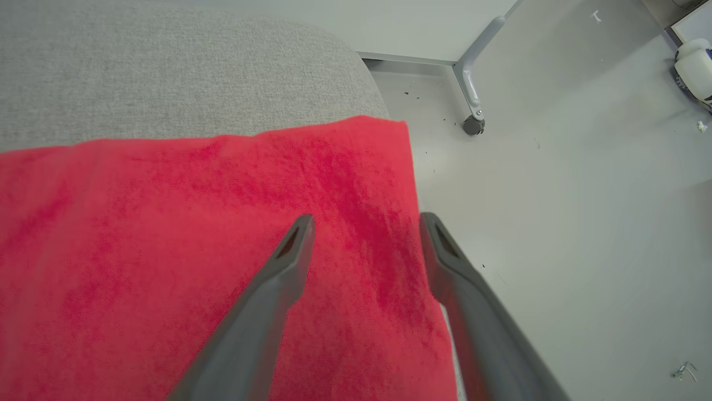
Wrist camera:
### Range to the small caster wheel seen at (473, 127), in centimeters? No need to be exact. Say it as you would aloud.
eighty-five centimetres

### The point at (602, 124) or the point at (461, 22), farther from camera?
the point at (602, 124)

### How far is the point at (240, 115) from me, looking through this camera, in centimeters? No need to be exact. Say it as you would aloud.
twenty-one centimetres

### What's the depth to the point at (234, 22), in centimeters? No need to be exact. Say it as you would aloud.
twenty-five centimetres

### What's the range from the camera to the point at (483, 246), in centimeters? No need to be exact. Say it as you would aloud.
seventy centimetres

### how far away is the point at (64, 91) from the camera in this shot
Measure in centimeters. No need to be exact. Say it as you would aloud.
seventeen centimetres

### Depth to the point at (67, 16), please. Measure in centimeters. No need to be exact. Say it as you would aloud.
nineteen centimetres

